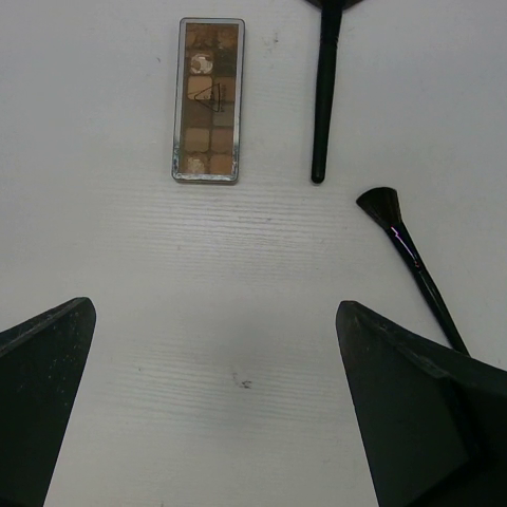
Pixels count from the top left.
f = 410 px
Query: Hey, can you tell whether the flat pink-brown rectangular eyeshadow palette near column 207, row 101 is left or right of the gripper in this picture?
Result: Left.
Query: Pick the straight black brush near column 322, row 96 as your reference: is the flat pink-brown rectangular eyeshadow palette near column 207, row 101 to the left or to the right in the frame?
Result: Left.
